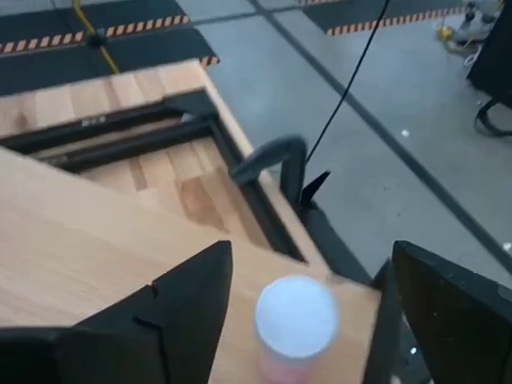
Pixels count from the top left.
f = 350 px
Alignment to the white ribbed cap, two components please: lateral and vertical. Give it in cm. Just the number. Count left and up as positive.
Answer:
0.6, -1.8
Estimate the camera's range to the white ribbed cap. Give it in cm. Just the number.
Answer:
11.0
